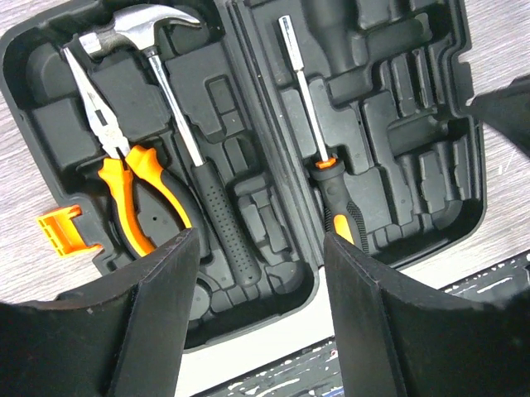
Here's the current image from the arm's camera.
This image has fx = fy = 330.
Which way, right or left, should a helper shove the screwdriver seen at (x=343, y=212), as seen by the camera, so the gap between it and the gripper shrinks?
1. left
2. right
1. left
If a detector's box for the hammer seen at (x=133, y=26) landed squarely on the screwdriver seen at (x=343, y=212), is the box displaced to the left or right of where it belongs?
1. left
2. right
2. right
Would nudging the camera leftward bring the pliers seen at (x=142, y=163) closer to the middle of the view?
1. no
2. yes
2. yes
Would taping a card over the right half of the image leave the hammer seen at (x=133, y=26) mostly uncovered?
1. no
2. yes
2. yes
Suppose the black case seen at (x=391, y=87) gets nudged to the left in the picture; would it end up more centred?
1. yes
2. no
1. yes
